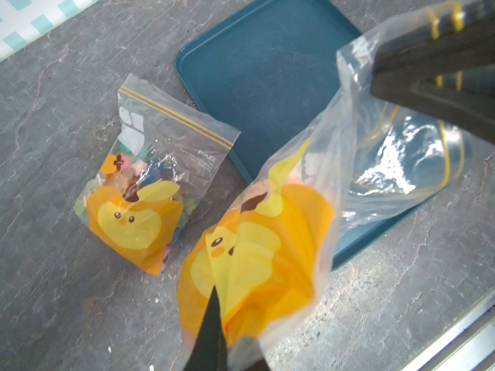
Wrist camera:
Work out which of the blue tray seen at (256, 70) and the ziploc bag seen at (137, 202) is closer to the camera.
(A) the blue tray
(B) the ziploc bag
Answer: (B) the ziploc bag
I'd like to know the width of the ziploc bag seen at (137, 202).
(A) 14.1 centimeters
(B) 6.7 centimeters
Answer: (A) 14.1 centimeters
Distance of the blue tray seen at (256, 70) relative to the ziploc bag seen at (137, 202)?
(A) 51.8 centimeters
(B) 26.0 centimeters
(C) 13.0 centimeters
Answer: (B) 26.0 centimeters
